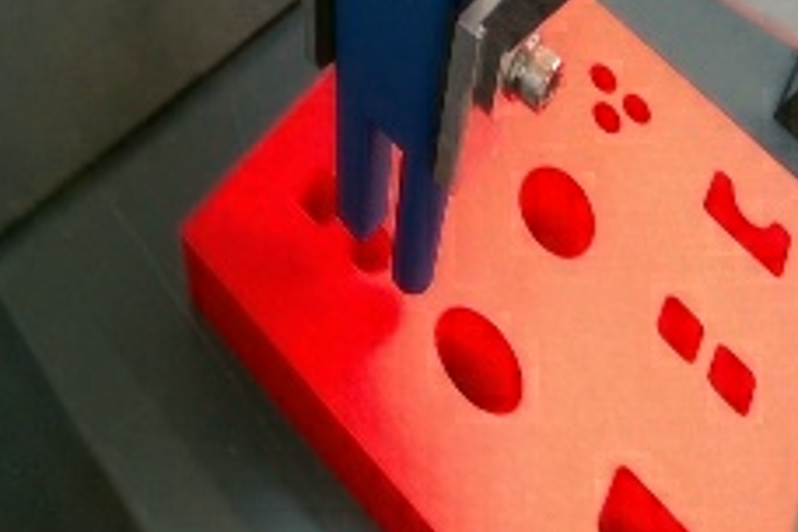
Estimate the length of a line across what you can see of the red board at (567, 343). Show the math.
True size ≈ 24.1 cm
Opposite edges: (370, 509), (775, 169)
Size in the image = sqrt((775 - 370)^2 + (509 - 169)^2) = 529 px
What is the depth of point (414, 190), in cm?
15.5
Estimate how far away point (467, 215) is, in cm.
23.2
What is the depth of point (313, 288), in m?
0.207
